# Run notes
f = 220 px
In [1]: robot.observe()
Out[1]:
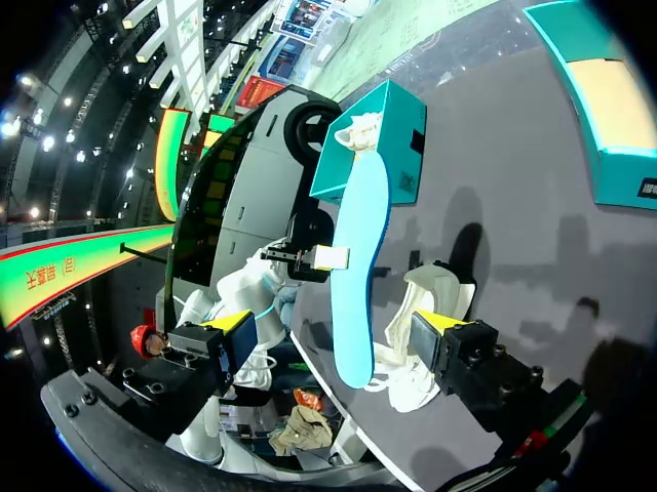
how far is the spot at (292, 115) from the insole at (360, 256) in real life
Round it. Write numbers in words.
two hundred ninety-two centimetres

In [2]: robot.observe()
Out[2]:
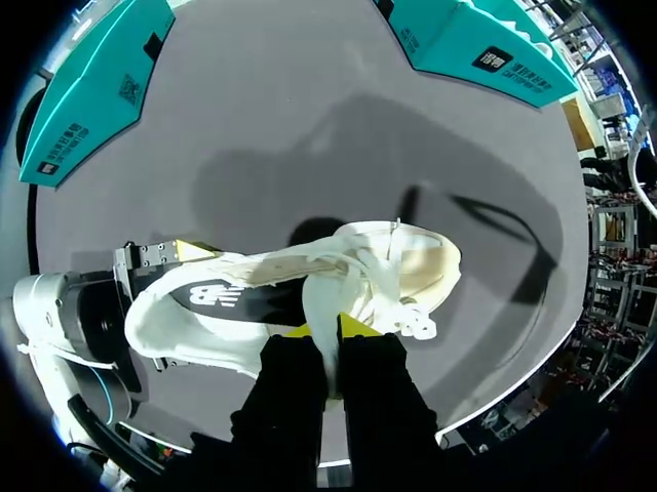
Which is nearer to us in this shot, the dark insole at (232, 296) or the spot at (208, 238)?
the dark insole at (232, 296)

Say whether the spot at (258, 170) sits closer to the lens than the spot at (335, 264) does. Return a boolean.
false

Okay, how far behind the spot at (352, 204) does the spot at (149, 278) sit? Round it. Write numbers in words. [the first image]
four hundred thirty-nine centimetres

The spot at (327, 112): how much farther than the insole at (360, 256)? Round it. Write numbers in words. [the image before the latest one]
two hundred fifty-nine centimetres

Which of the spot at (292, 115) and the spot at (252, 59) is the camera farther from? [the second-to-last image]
the spot at (252, 59)

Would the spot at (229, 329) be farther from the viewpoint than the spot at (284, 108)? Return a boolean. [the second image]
false

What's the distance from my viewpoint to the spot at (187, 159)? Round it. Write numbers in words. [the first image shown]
five hundred five centimetres

